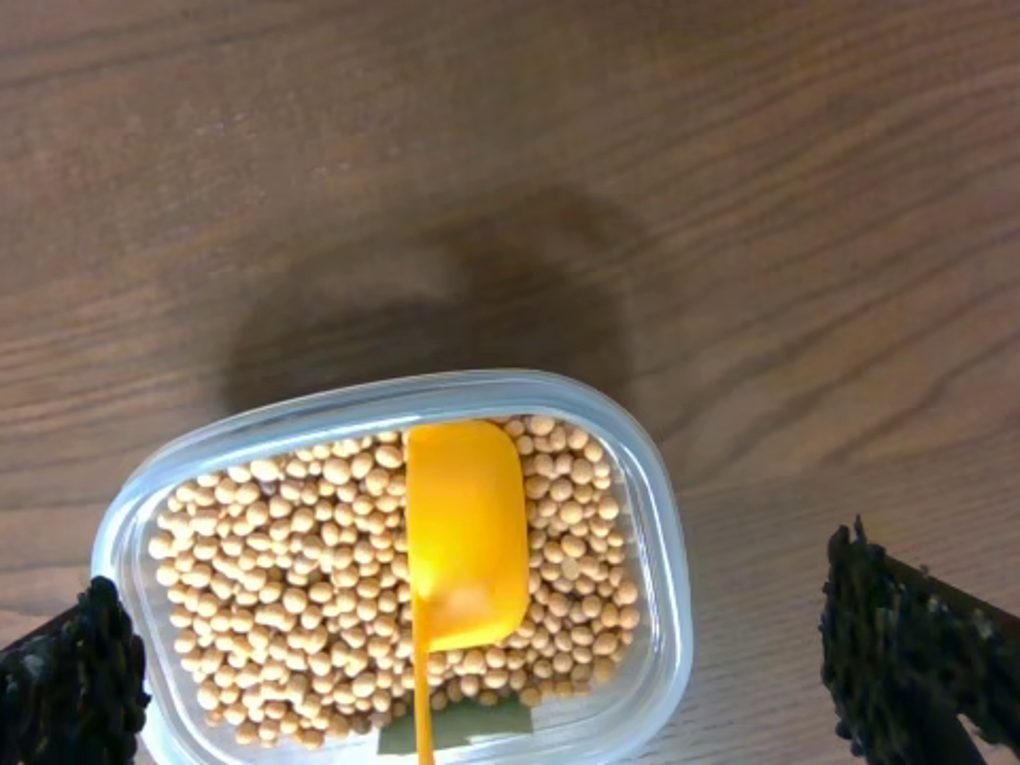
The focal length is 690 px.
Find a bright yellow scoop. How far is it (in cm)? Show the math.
Location: (464, 508)
Opposite edges: (414, 594), (528, 589)
Size in the image = sqrt((528 - 414)**2 + (594 - 589)**2) = 114 px
Physical size ~ 3.2 cm
Distance from the camera = focal length * physical size / size in the image = 690 * 3.2 / 114 = 19.4 cm
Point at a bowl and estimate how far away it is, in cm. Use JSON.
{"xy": [591, 729], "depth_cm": 20.0}
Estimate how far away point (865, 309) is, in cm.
24.3
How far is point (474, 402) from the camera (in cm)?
18.2
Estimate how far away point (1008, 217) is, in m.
0.24
